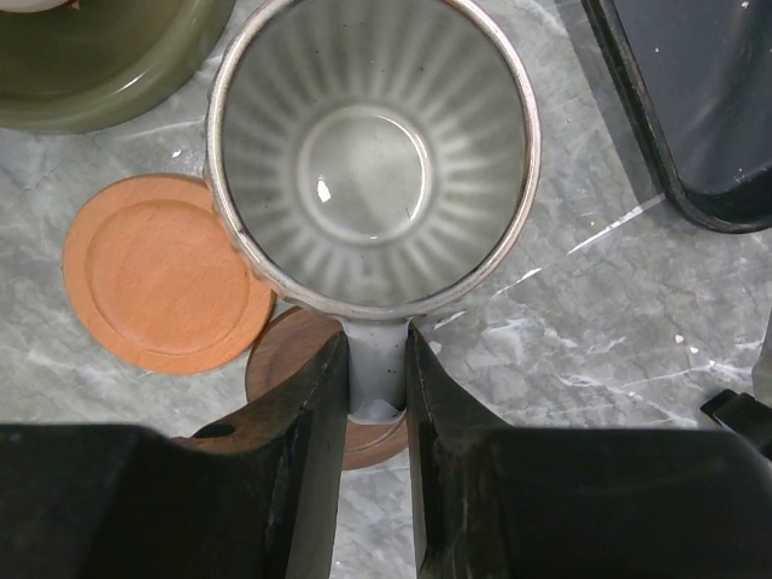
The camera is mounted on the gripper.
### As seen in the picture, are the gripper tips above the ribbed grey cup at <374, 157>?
No.

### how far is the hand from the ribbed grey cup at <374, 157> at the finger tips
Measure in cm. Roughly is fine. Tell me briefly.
My estimate: 6 cm.

